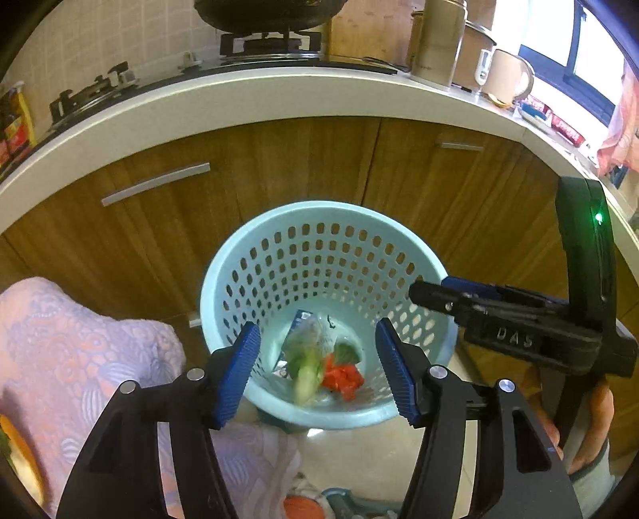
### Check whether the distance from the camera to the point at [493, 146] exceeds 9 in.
Yes.

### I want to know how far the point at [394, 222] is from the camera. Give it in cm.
31.1 cm.

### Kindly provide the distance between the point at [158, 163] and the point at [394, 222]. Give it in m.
0.300 m.

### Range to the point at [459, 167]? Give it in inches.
16.8 in.

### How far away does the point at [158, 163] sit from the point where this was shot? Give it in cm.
21.1 cm.

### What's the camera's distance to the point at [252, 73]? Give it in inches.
7.7 in.

